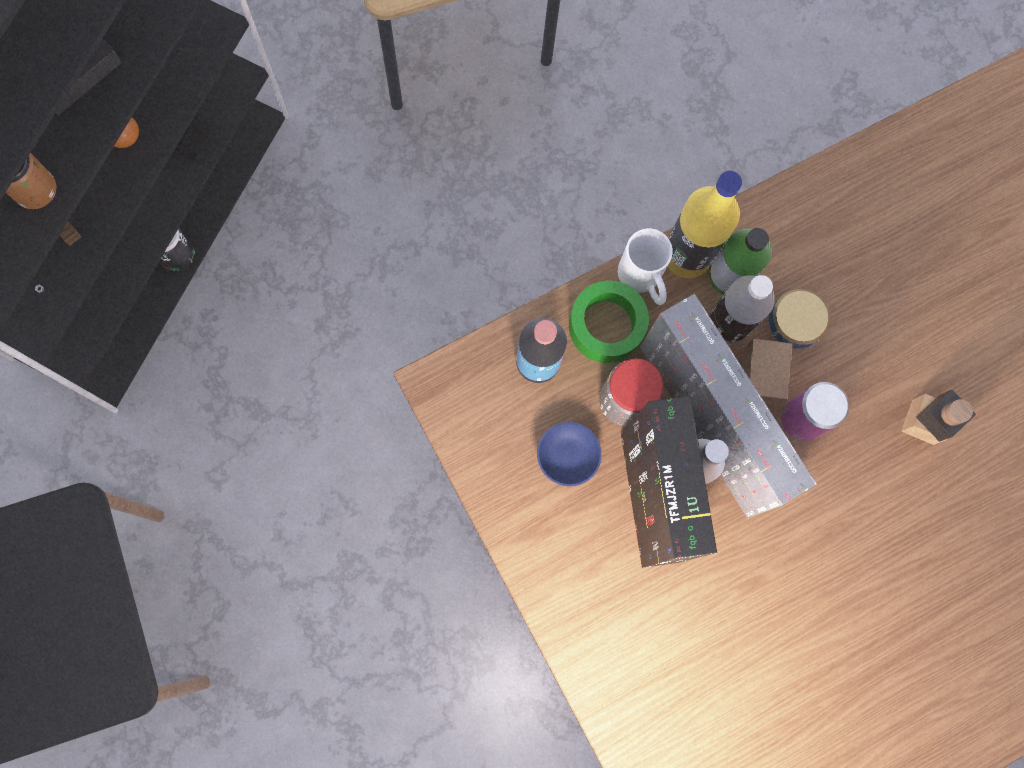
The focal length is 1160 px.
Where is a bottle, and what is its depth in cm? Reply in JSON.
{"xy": [743, 307], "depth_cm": 159.1}
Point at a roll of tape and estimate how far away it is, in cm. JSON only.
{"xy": [623, 300], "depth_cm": 171.5}
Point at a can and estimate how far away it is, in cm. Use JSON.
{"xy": [799, 318], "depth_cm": 171.6}
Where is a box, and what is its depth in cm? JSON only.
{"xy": [768, 369], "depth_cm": 167.1}
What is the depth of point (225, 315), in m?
2.678
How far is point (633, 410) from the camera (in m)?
1.593
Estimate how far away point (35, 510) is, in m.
2.125
